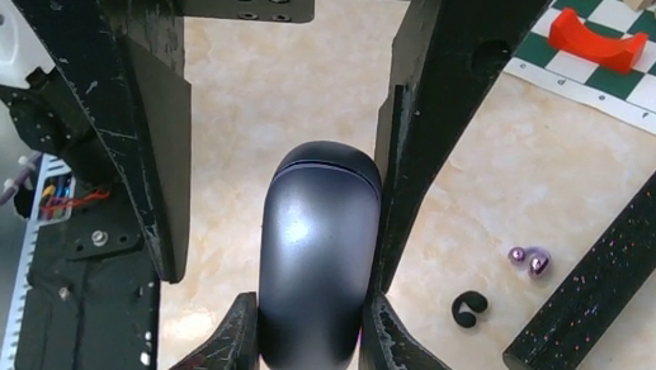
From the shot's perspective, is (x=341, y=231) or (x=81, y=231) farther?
(x=81, y=231)

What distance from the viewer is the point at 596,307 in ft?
1.102

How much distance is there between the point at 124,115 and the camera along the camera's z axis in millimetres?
120

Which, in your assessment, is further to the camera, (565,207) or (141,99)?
(565,207)

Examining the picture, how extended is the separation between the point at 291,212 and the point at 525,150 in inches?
14.79

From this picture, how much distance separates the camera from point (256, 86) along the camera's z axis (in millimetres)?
560

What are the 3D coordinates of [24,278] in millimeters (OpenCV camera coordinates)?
(-262, 81, 469)

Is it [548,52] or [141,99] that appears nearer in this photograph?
[141,99]

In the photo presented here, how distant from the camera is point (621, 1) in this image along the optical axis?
526 millimetres

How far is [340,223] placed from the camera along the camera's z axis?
4.67 inches

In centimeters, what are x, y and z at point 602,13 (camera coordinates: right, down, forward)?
(25.7, -16.0, 52.3)

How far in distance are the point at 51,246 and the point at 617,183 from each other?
47.6 centimetres

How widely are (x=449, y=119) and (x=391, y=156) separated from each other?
17 millimetres

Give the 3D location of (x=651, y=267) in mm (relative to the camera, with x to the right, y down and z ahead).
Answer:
(210, 54, 348)

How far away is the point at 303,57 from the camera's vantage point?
571 mm

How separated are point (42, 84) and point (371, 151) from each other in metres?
0.259

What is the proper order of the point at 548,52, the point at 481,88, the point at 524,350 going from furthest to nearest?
the point at 548,52
the point at 524,350
the point at 481,88

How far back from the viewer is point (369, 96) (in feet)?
1.713

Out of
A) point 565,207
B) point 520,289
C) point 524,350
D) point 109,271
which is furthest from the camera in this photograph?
point 109,271

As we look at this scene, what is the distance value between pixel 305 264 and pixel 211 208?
0.376 m

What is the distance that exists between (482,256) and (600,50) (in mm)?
224

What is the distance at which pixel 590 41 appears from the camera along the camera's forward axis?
0.493 metres

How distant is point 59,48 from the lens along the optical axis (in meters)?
0.110
